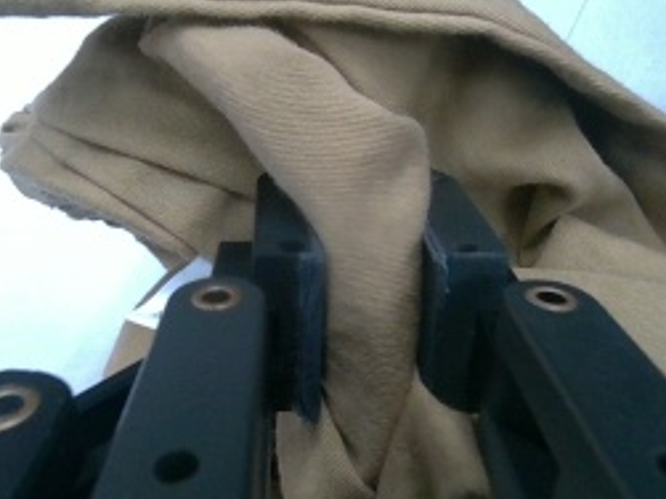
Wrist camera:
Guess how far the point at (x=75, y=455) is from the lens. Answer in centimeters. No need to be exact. 7 centimeters
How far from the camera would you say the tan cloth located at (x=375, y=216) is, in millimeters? 91 millimeters
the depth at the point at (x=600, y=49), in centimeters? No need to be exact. 35 centimeters
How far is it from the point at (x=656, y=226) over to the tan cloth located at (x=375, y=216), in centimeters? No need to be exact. 8 centimeters
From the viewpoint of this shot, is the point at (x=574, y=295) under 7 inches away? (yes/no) Yes
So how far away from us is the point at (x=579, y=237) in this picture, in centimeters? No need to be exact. 12 centimeters
